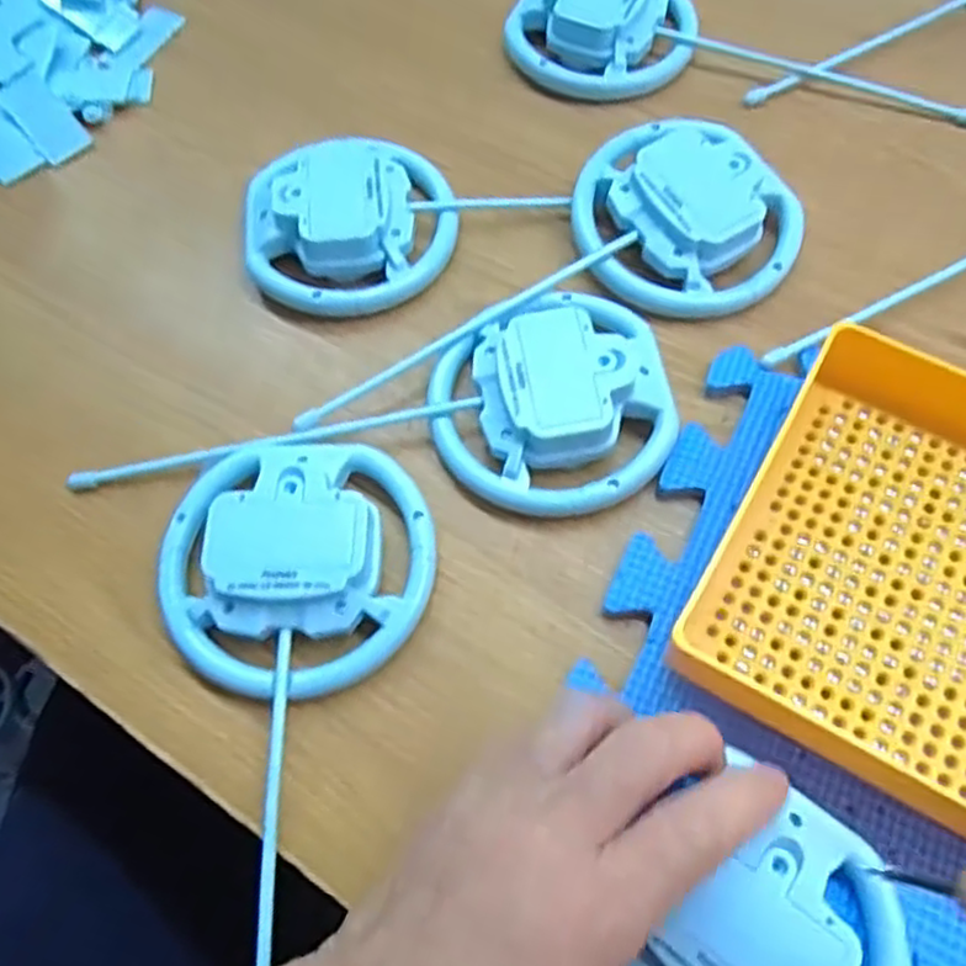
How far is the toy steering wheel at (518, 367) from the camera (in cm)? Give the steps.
Endpoints: (80, 490), (596, 297)
Real size: about 23.1 cm
Size in pixels = sqrt((596 - 80)^2 + (490 - 297)^2) = 551 px
Focal length: about 810 px
Depth = focal length * real size / size in pixels = 810 * 23.1 / 551 = 34.0 cm
